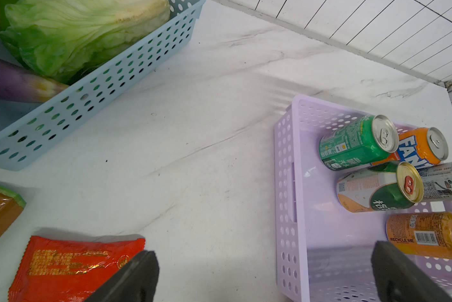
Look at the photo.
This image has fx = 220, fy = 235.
closest to fingertips between the red snack packet and the basket located at [326, 237]	red snack packet
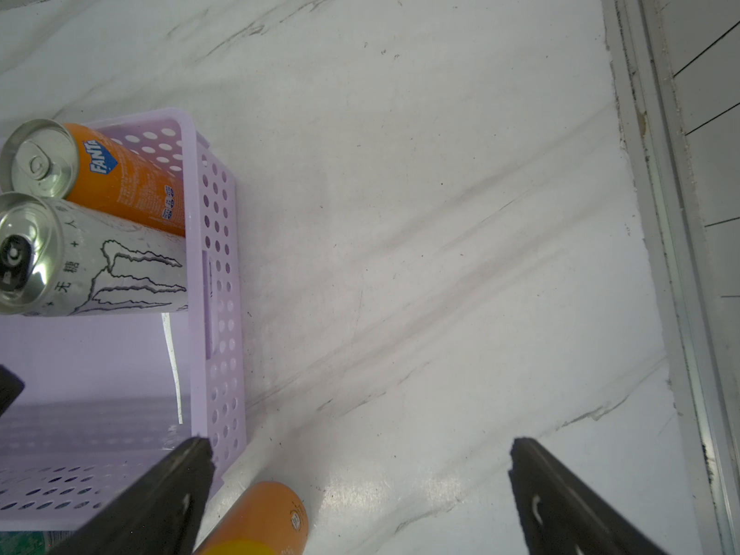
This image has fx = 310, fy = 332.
closest to fingertips between the slim can located at [53, 259] and the basket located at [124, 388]	slim can
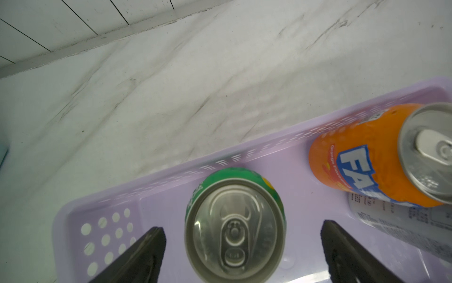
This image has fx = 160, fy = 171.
closest to fingertips between the lilac perforated basket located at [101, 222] and the green can located at [234, 235]	green can
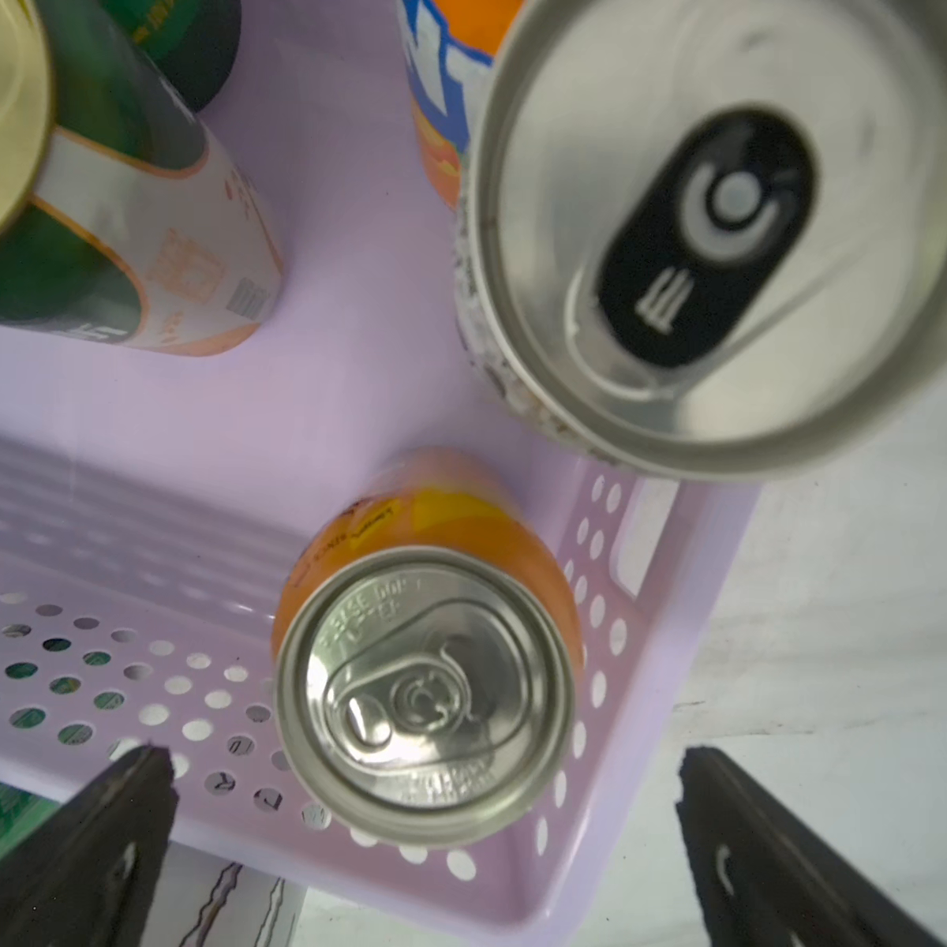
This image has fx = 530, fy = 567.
closest to fingertips between the basket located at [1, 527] and the slim can located at [427, 639]	slim can
